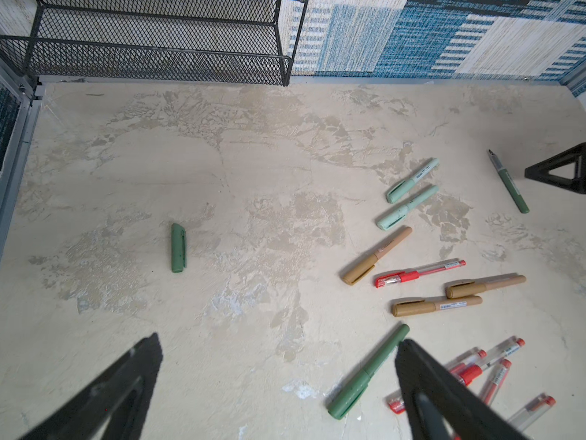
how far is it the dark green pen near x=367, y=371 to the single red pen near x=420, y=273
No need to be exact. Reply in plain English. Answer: Measured point to point, the dark green pen near x=367, y=371 and the single red pen near x=420, y=273 are 15 cm apart.
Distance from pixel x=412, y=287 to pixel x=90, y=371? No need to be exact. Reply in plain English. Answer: The distance of pixel x=90, y=371 from pixel x=412, y=287 is about 39 cm.
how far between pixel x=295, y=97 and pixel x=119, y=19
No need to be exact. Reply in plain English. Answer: Straight-line distance, pixel x=295, y=97 to pixel x=119, y=19: 28 cm.
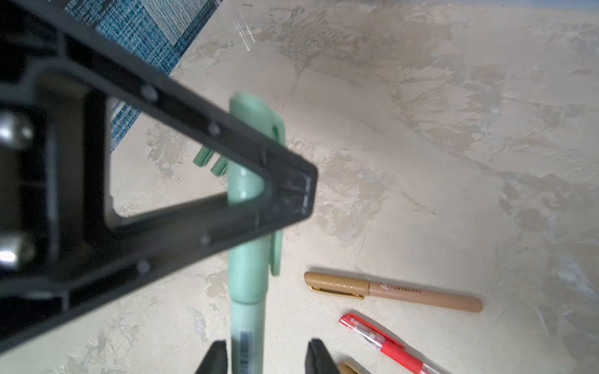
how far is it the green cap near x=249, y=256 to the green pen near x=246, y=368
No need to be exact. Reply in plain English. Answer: Measured point to point, the green cap near x=249, y=256 and the green pen near x=246, y=368 are 4 cm apart.
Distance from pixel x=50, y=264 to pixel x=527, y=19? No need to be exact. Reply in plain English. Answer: The distance of pixel x=527, y=19 from pixel x=50, y=264 is about 43 cm.
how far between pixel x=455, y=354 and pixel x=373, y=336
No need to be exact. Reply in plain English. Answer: Straight-line distance, pixel x=455, y=354 to pixel x=373, y=336: 6 cm.
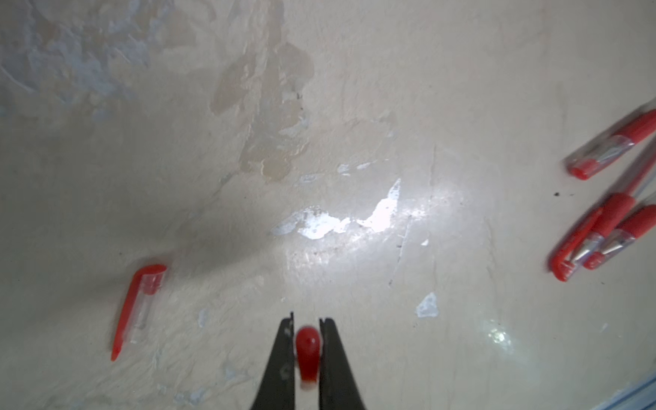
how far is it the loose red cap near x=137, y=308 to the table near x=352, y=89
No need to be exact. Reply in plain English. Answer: Measured point to point, the loose red cap near x=137, y=308 and the table near x=352, y=89 are 15 cm apart.
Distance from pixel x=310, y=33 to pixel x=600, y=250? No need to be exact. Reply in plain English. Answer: The distance of pixel x=600, y=250 from pixel x=310, y=33 is about 23 cm.
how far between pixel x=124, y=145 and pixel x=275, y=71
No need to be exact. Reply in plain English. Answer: Straight-line distance, pixel x=124, y=145 to pixel x=275, y=71: 7 cm.
